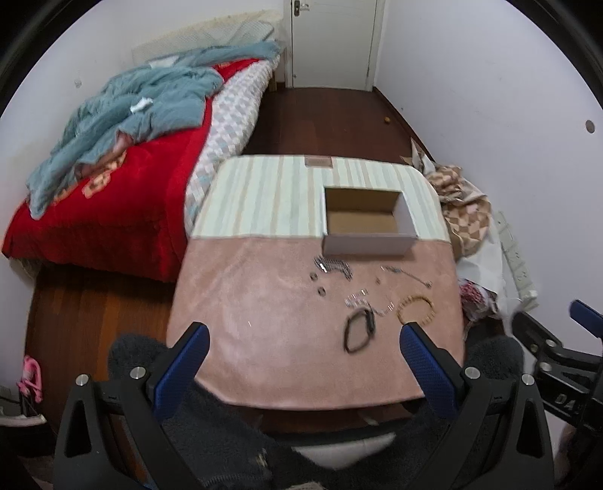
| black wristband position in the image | column 360, row 330 |
